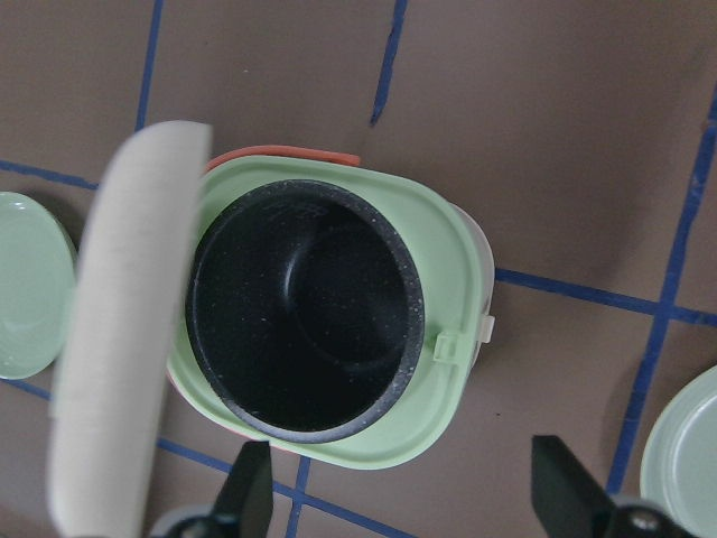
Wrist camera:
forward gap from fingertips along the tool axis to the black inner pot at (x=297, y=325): 23 centimetres
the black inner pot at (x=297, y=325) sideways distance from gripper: Left 6 centimetres
